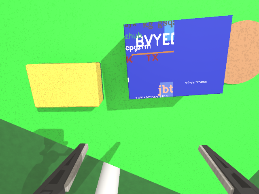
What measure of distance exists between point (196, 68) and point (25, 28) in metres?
0.28

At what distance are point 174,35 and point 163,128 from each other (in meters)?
0.18

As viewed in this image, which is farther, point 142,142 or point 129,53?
point 142,142

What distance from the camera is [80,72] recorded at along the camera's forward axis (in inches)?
7.97

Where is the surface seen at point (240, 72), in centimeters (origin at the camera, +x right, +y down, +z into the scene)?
(19.5, -4.4, 23.2)

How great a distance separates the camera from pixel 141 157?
0.29 meters

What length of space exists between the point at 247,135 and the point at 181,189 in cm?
19.1

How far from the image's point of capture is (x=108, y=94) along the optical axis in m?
0.25

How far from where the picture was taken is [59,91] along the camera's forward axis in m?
0.21

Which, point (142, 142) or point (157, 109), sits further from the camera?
point (142, 142)

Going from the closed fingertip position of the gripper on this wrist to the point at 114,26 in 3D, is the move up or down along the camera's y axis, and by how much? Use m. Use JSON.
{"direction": "up", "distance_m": 0.160}

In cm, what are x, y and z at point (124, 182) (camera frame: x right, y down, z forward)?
(-4.7, 80.7, 124.1)

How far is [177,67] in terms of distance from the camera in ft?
0.54

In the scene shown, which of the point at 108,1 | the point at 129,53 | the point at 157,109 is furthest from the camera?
the point at 157,109

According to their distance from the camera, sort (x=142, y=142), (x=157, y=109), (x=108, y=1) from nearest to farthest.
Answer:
(x=108, y=1), (x=157, y=109), (x=142, y=142)

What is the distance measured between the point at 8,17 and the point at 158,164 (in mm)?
395

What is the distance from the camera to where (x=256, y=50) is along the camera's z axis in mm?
222

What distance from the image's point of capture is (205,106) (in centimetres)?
25.6

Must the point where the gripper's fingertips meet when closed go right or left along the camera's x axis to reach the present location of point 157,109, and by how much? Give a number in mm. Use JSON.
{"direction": "right", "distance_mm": 43}

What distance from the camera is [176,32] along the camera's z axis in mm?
154

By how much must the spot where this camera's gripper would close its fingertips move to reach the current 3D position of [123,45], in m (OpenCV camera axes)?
(-0.023, -0.132, 0.112)

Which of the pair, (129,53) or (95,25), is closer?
(129,53)

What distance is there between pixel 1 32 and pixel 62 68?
0.447 ft

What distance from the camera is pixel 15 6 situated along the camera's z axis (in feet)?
0.70

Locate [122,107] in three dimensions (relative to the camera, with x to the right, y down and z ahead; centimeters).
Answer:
(-1.5, 2.2, 26.0)

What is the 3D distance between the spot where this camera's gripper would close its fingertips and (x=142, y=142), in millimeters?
175

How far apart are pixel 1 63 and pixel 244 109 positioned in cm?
46.3
